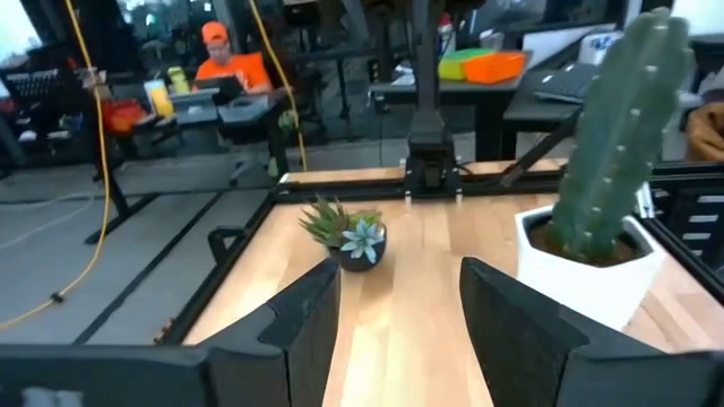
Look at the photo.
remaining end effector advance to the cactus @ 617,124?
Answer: 23.3 cm
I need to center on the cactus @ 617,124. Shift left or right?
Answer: right
